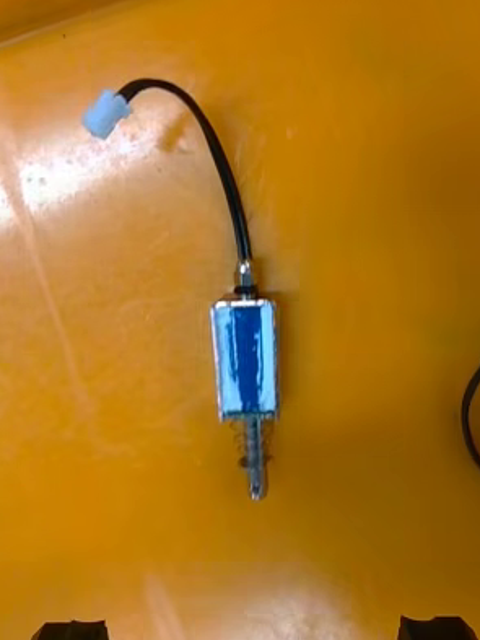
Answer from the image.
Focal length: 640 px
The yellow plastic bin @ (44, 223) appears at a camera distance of 7 in.
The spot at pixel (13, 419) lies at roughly 7 in from the camera.
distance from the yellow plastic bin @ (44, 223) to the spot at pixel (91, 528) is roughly 3 in
